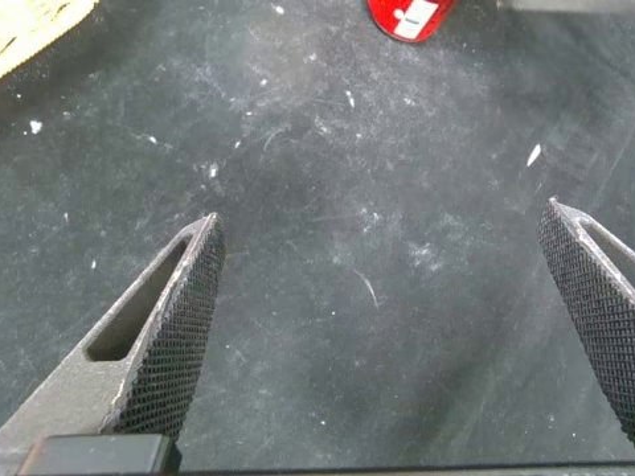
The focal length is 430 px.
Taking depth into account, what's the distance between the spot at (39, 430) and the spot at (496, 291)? 26.4 centimetres
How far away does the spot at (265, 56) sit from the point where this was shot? 27.4 centimetres
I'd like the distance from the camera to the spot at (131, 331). 8.5 centimetres
